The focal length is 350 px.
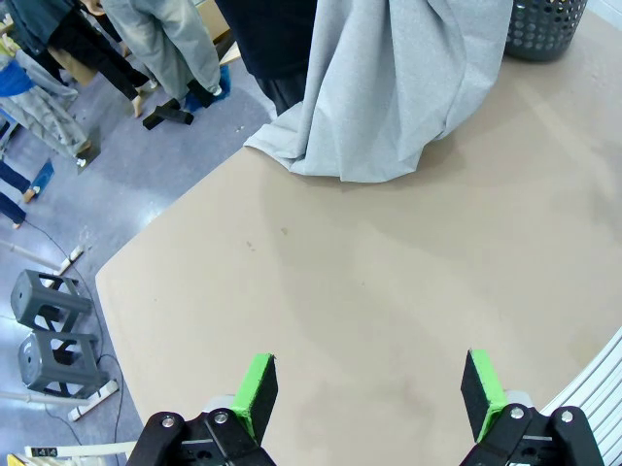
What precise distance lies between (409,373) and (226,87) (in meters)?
2.05

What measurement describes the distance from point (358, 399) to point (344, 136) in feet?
1.04

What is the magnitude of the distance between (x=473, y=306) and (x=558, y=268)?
125mm

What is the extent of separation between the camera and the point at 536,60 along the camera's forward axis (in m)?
0.46

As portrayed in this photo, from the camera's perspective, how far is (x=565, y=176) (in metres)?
0.39

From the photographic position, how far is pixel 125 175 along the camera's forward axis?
2026mm

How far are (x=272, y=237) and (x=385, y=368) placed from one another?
24.0 centimetres

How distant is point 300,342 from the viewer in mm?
441

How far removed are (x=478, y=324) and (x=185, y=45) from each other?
1981 millimetres

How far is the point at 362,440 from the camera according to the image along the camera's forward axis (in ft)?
1.22

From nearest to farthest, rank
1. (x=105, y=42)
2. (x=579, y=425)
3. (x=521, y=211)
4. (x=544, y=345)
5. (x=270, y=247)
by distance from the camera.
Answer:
(x=579, y=425) < (x=544, y=345) < (x=521, y=211) < (x=270, y=247) < (x=105, y=42)

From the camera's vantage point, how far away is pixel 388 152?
0.43 m

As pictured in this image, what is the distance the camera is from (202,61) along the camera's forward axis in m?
1.81

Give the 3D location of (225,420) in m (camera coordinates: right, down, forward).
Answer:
(-0.023, 0.051, 0.087)

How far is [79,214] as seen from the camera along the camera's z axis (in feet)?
6.83

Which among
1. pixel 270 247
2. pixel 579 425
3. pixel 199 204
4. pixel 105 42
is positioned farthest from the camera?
pixel 105 42

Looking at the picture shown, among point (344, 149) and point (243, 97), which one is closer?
point (344, 149)

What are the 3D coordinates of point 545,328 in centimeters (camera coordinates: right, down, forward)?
(28.4, 10.9, 34.6)

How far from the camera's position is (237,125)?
1841 millimetres

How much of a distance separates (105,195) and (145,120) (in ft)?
1.84

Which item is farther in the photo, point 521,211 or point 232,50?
point 232,50

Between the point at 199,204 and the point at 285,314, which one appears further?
the point at 199,204

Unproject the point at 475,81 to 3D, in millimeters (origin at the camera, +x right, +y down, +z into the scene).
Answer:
(173, -163, 313)
